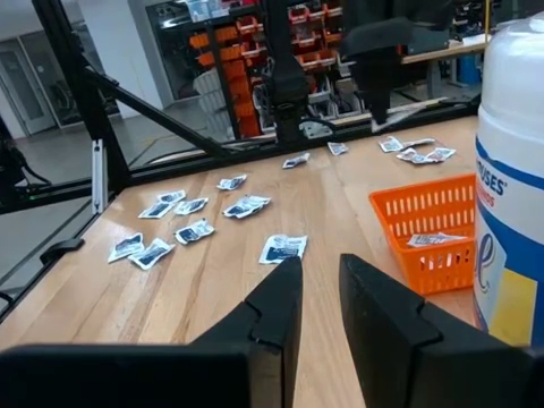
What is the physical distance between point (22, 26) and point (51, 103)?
3.120 ft

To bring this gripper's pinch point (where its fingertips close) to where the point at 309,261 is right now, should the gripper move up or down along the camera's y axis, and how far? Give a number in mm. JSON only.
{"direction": "down", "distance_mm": 42}

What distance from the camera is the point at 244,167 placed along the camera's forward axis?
0.719 metres

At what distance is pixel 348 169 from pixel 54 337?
45.3 centimetres

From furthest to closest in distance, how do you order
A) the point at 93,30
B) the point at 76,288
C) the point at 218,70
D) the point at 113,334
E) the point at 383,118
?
the point at 93,30 → the point at 218,70 → the point at 76,288 → the point at 383,118 → the point at 113,334

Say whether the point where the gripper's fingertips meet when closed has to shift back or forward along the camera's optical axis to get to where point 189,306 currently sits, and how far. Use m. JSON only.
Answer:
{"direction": "forward", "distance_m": 0.260}

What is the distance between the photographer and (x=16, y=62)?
4651 mm

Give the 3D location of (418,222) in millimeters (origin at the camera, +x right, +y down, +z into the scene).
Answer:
(152, 19, 375)

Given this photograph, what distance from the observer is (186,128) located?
72.6 cm

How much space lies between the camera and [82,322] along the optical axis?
15.08 inches

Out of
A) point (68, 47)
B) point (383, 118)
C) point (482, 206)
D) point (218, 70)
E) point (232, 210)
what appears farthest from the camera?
point (218, 70)

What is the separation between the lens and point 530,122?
0.095 meters

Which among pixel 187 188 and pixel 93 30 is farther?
pixel 93 30

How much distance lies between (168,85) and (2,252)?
9.924ft

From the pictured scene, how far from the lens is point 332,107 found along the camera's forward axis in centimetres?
242.9

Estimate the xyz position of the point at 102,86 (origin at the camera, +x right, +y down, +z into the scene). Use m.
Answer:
(-0.313, -0.217, 0.685)

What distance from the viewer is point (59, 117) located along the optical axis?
16.001ft

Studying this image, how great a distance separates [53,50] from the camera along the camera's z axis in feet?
2.133

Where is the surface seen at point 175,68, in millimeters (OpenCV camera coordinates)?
(-1278, -1792, 4886)

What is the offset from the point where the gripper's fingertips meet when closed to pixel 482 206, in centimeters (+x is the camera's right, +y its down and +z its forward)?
(6.1, -1.8, 1.9)

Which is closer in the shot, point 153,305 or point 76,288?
point 153,305

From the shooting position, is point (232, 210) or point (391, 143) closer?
point (232, 210)

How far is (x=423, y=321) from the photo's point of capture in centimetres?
6.4

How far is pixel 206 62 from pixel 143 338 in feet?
9.707

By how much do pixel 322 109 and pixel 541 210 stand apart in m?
2.454

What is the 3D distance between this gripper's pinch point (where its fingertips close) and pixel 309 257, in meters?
0.293

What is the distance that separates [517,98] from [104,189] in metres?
0.719
